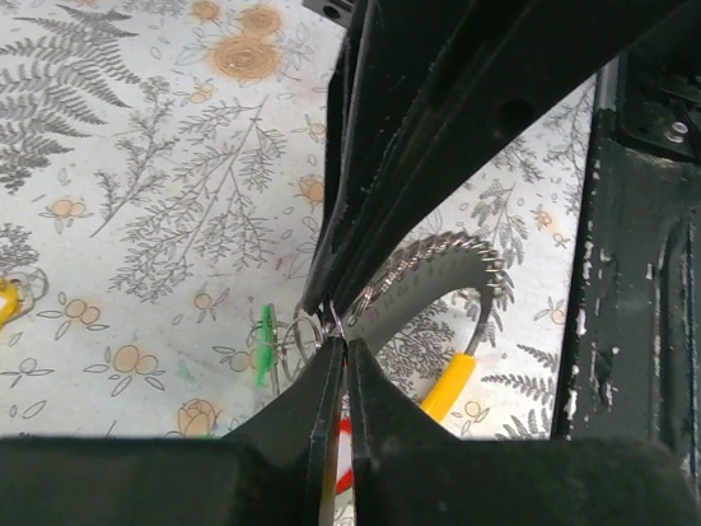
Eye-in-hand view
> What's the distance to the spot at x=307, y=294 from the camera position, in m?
0.146 m
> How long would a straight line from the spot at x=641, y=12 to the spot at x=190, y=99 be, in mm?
276 mm
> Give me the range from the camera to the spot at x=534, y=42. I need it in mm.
89 mm
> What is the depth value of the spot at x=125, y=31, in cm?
33.2 cm
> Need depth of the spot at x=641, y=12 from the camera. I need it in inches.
3.2 in
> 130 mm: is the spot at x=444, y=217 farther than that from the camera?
yes
